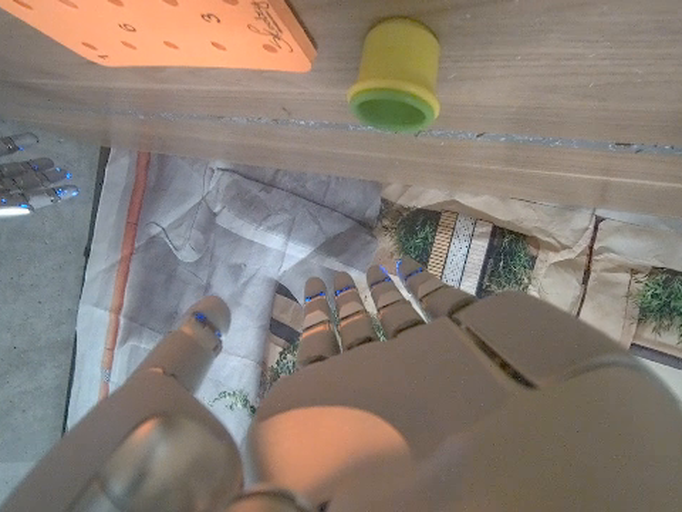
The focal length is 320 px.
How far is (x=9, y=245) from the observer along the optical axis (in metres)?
0.747

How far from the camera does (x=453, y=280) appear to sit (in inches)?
21.17

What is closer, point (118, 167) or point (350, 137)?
point (350, 137)

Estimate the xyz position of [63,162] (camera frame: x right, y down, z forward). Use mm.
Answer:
(-674, -207, 806)

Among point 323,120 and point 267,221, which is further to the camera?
point 267,221

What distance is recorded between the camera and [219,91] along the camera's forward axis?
32.0cm

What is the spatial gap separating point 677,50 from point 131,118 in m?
0.594

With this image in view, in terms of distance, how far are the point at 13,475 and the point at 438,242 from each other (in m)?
1.180

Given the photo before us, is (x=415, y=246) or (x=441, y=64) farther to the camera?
(x=415, y=246)

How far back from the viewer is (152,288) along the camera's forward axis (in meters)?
0.791

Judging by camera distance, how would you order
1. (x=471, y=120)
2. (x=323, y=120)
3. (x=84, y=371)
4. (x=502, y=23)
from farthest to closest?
(x=84, y=371) → (x=323, y=120) → (x=471, y=120) → (x=502, y=23)

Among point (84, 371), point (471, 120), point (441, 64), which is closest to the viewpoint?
point (441, 64)

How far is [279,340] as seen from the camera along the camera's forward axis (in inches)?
26.47

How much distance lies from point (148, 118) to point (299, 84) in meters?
0.320

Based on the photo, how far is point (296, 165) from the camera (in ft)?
1.945

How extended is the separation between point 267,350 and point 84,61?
52.8 cm

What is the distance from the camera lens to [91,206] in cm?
87.8

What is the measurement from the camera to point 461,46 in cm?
18.0

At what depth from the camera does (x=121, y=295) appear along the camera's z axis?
2.724 feet

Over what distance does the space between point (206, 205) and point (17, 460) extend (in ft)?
2.602

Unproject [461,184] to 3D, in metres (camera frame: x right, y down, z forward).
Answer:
(0.186, -0.101, 0.487)

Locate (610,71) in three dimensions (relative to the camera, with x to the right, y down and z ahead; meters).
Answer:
(0.151, -0.094, 0.174)

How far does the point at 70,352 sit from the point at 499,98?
1.143 meters
